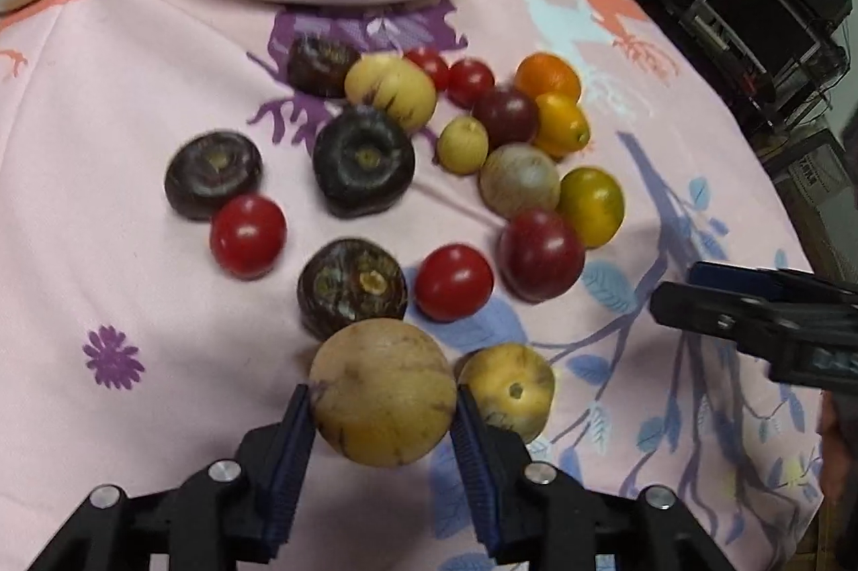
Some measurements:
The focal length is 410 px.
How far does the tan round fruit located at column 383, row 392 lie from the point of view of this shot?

10 cm

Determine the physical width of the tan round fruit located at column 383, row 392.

4 cm

